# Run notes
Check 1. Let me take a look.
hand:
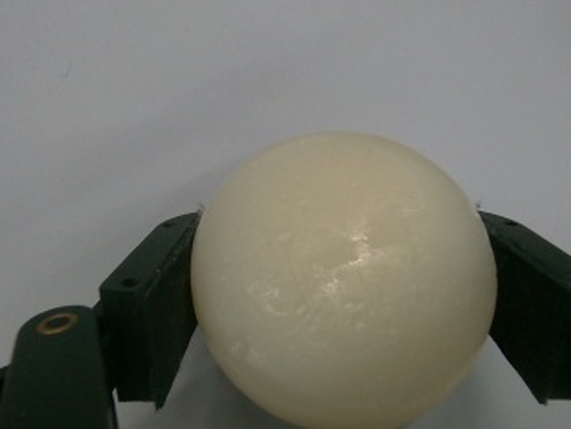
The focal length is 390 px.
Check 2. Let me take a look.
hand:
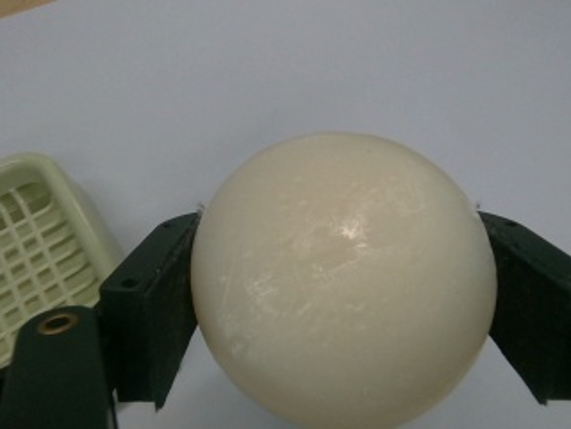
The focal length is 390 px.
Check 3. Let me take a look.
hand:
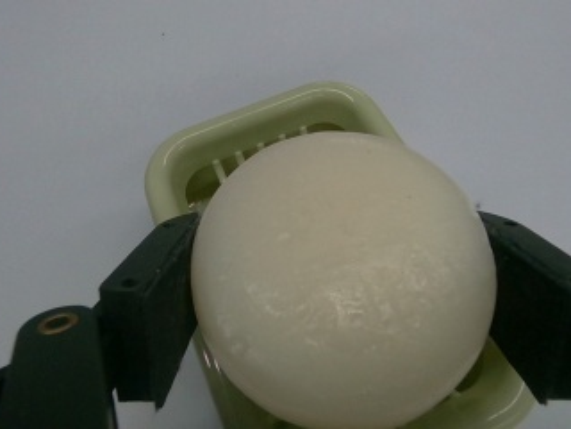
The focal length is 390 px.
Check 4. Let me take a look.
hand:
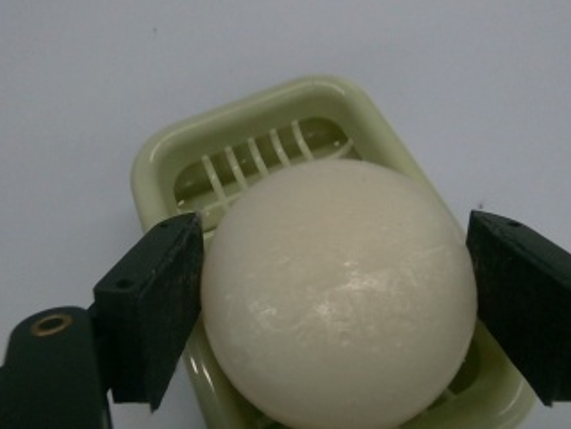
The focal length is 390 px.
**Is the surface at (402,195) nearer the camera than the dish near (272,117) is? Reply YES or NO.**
YES

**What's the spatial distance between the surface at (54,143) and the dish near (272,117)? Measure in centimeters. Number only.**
10.0

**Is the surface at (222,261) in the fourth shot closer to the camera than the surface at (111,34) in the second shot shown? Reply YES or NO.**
YES

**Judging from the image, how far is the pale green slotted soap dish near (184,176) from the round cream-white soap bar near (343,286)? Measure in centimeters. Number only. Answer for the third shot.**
8.4

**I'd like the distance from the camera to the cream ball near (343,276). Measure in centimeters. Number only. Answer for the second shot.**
7.1

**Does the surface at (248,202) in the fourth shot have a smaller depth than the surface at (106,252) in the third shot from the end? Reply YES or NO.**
YES

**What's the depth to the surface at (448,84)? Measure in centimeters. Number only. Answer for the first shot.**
15.0

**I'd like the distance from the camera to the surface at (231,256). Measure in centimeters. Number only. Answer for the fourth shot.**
7.8

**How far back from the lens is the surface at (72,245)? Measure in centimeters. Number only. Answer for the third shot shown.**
15.2

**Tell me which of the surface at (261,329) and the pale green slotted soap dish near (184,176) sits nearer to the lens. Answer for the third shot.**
surface at (261,329)

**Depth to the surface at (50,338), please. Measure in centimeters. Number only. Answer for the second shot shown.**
6.2

